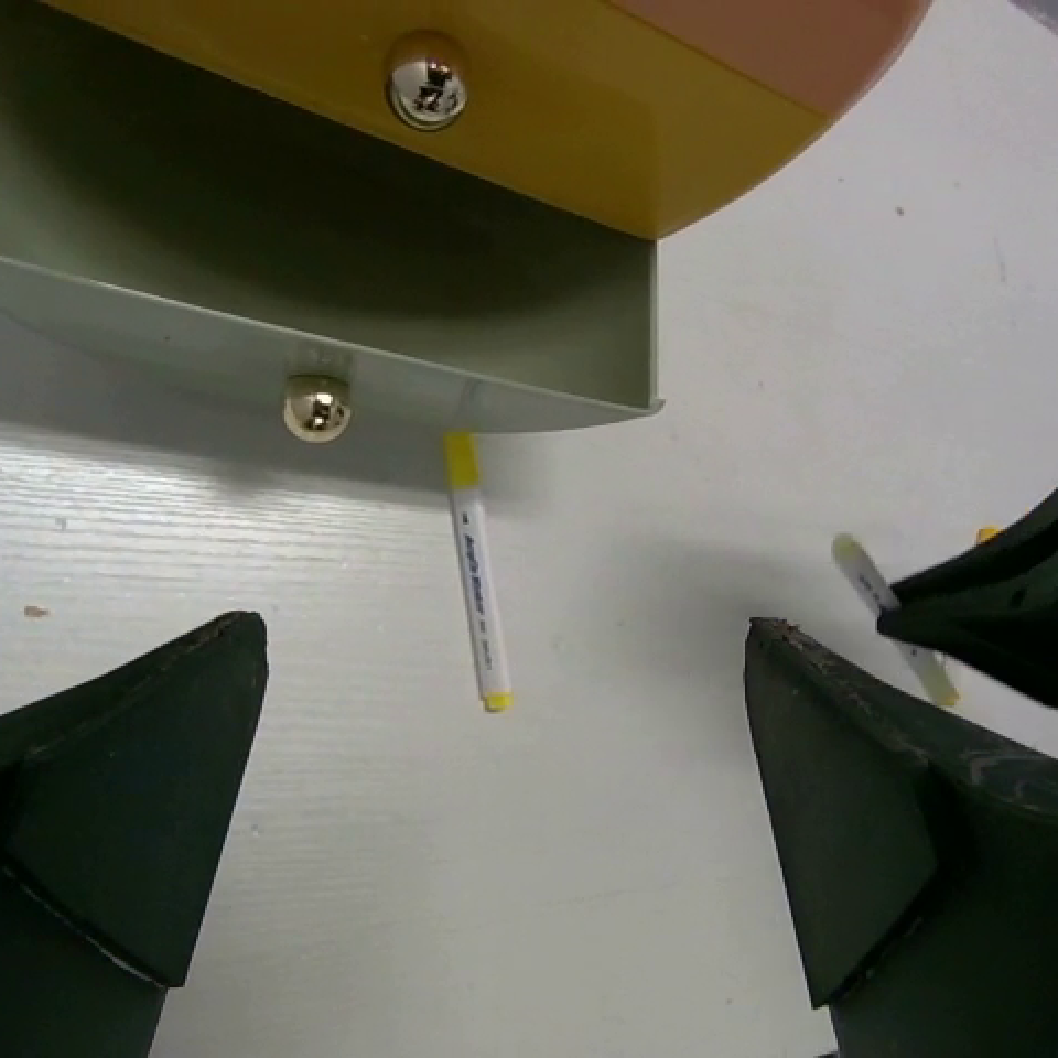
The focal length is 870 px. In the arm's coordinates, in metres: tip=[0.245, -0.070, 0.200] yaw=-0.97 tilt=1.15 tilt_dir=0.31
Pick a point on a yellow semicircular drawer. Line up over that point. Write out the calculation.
Yellow semicircular drawer: at (629, 115)
Spot straight below the gripper: (232, 665)
Offset right in the image ≈ 0.061 m
Offset up in the image ≈ 0.147 m
Image right, in the arm's axes = (cos(yaw), sin(yaw)) = (cos(-0.97), sin(-0.97)) = (0.565, -0.825)
Image up, in the arm's axes = (-sin(yaw), cos(yaw)) = (0.825, 0.565)
Move = offset right × image right + offset up × image up = 0.061 × (0.565, -0.825) + 0.147 × (0.825, 0.565) = (0.156, 0.033) m
Target = tip + move = (0.245, -0.070) + (0.156, 0.033) = (0.401, -0.037) m
Length of the move = √(0.156² + 0.033²) = 0.159 m
Lined up before moving (within 0.02 m)? 0.159 ≥ 0.02, so no
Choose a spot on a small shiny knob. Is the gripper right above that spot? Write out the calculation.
Small shiny knob: at (316, 402)
Spot straight below the gripper: (232, 665)
Offset right in the image ≈ 0.004 m
Offset up in the image ≈ 0.078 m
Image right, in the arm's axes = (cos(yaw), sin(yaw)) = (cos(-0.97), sin(-0.97)) = (0.565, -0.825)
Image up, in the arm's axes = (-sin(yaw), cos(yaw)) = (0.825, 0.565)
Move = offset right × image right + offset up × image up = 0.004 × (0.565, -0.825) + 0.078 × (0.825, 0.565) = (0.067, 0.041) m
Target = tip + move = (0.245, -0.070) + (0.067, 0.041) = (0.312, -0.029) m
Length of the move = √(0.067² + 0.041²) = 0.079 m
Lined up (within 0.02 m)? 0.079 ≥ 0.02, so no
